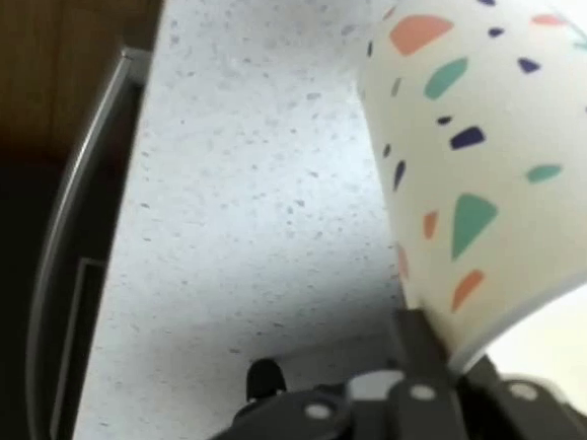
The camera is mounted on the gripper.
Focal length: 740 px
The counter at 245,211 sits 308mm from the camera.
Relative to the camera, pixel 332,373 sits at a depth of 407mm.
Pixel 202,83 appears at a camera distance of 259mm.
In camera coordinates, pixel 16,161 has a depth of 1349mm.
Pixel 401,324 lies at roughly 156mm from the camera.
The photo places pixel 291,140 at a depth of 279mm.
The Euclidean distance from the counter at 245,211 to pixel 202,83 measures 67mm.
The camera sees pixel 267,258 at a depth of 331mm.
